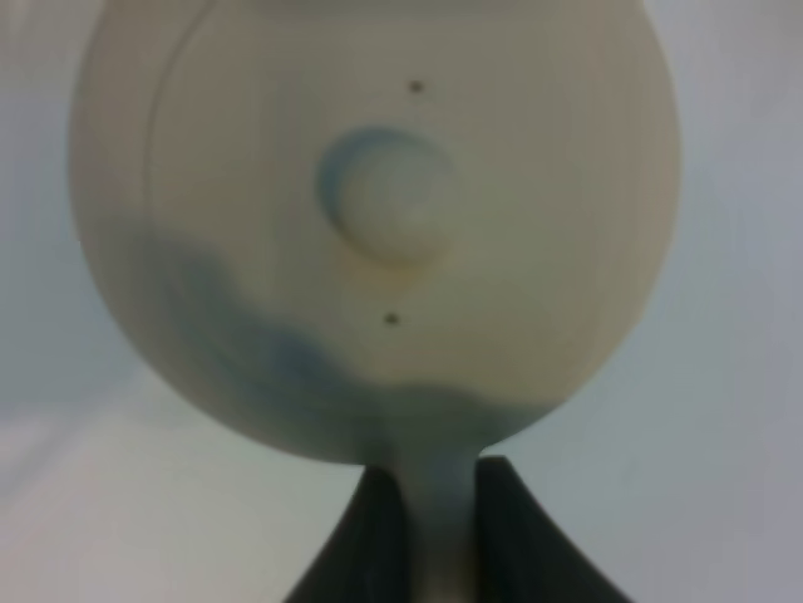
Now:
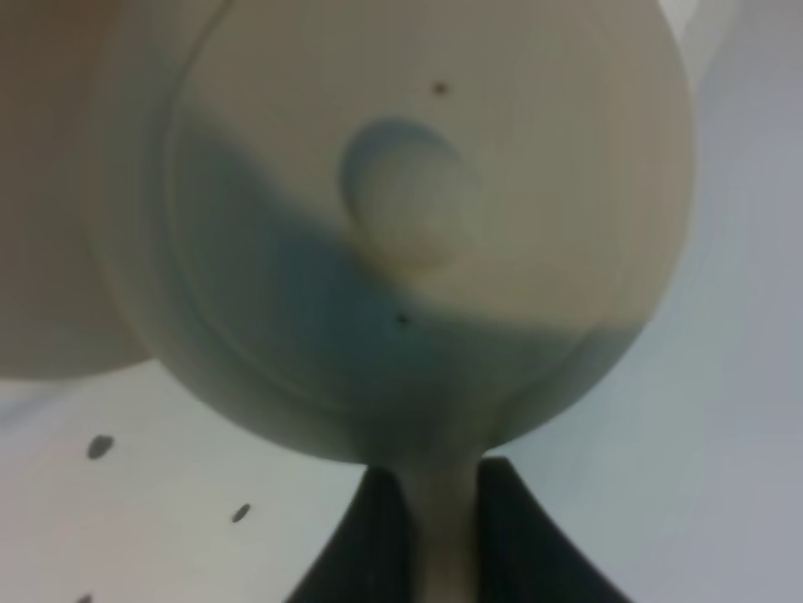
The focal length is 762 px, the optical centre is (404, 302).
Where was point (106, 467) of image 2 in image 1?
out of view
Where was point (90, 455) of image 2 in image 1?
out of view
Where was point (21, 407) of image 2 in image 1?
out of view
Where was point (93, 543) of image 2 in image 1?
out of view
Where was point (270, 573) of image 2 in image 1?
out of view
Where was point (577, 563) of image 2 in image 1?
on the gripper
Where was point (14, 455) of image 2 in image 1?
out of view
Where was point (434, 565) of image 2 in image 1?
moved
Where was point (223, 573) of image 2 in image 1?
out of view
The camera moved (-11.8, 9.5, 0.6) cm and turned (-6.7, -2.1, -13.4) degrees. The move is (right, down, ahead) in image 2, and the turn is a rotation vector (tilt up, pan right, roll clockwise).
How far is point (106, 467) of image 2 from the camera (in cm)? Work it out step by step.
Match in image 1: out of view, so can't triangulate
Depth by eye ≈ 21.3 cm
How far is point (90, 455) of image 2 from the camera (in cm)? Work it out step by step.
Match in image 1: out of view, so can't triangulate
Depth by eye ≈ 20.6 cm
